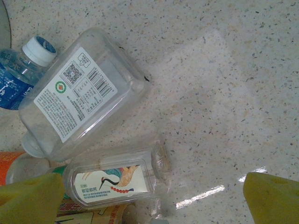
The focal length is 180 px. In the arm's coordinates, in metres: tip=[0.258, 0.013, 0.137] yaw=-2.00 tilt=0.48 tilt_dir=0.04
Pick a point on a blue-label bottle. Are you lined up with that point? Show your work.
Blue-label bottle: at (14, 79)
Going straight down, the gripper lands at: (177, 139)
Error right in the image ≈ -0.172 m
Error up in the image ≈ 0.071 m
Image right, in the arm's axes = (cos(yaw), sin(yaw)) = (cos(-2.00), sin(-2.00)) = (-0.416, -0.909)
Image up, in the arm's axes = (-sin(yaw), cos(yaw)) = (0.909, -0.416)
Move = error right × image right + error up × image up = -0.172 × (-0.416, -0.909) + 0.071 × (0.909, -0.416) = (0.136, 0.127) m
Goal = tip + move = (0.258, 0.013) + (0.136, 0.127) = (0.394, 0.140) m
Length of the move = √(0.136² + 0.127²) = 0.186 m
Lined up (within 0.02 m)? 0.186 ≥ 0.02, so no
